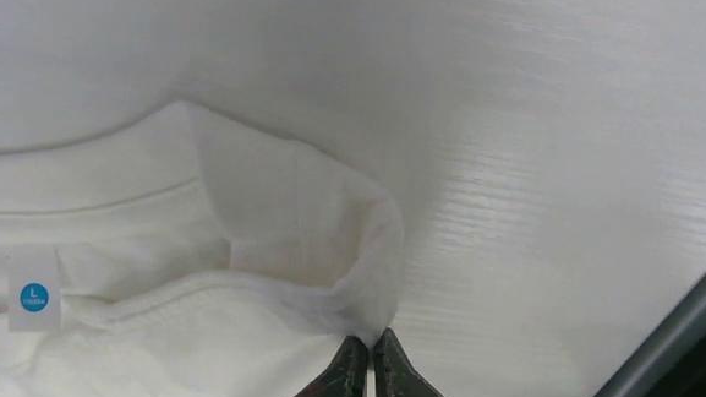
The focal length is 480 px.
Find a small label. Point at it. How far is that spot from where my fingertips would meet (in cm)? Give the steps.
Where the fingertips would meet: pixel (373, 336), depth ≈ 14.9 cm
Small label: pixel (33, 294), depth ≈ 14.4 cm
Ahead = object depth - fingertip depth = 14.4 - 14.9 = -0.5 cm
Right of the fingertips ≈ -10.4 cm
Down from the fingertips ≈ -1.3 cm
Straight-line distance = sqrt(ahead^2 + right^2 + down^2) = sqrt((-0.5)^2 + (-10.4)^2 + (-1.3)^2) = 10.5 cm
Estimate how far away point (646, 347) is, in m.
0.161
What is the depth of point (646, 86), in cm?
9.9
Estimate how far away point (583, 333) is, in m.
0.157
